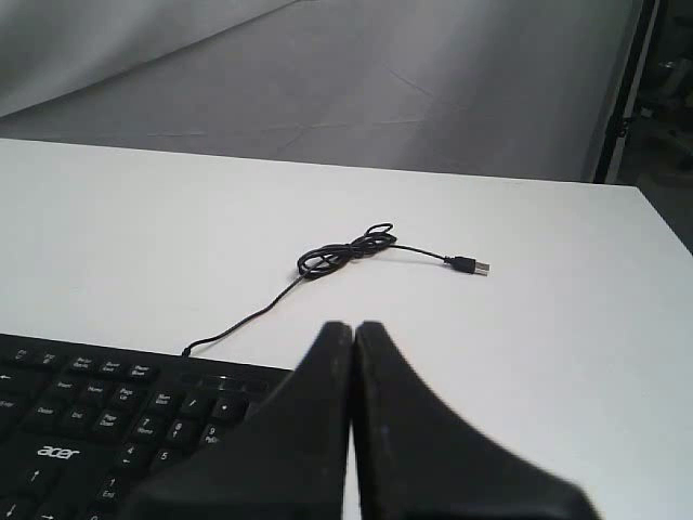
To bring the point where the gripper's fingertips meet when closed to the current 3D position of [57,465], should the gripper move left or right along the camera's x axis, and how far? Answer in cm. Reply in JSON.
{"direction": "left", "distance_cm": 15.2}

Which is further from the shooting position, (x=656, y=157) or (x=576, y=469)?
(x=656, y=157)

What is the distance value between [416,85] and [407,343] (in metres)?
0.849

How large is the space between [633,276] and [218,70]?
3.140 ft

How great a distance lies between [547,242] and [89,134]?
1.118m

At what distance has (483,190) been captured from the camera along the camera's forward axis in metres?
0.669

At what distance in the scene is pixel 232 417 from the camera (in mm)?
312

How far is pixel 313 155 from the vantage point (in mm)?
1264

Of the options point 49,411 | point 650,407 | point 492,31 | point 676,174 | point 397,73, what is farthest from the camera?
point 676,174

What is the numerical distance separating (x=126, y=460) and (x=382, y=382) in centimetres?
25.1

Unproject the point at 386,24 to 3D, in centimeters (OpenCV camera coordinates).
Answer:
(8.2, -43.6, 109.6)

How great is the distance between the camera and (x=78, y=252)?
0.505 m

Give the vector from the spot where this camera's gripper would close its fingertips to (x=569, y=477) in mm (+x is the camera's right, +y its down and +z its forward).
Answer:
(131, 108, 200)

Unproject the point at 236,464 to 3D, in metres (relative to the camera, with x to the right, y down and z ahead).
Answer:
(-0.012, 0.026, 0.061)

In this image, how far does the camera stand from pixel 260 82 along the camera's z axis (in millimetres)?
1186

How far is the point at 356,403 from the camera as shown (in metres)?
0.102

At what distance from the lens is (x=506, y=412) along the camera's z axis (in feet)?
1.181

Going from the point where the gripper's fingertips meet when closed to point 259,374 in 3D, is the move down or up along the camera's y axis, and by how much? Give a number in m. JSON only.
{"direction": "down", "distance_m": 0.055}

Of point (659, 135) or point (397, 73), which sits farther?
point (659, 135)

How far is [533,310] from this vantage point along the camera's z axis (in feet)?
1.504

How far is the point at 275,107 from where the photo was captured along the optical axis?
3.981ft

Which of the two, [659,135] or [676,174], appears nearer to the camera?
[676,174]

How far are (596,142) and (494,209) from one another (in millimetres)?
637

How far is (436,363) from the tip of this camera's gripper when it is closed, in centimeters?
29.0

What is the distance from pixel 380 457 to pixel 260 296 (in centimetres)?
40.2

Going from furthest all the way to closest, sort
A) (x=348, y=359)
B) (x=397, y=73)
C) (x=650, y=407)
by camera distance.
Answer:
(x=397, y=73) > (x=650, y=407) > (x=348, y=359)

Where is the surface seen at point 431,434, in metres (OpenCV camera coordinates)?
(0.011, 0.026, 0.071)
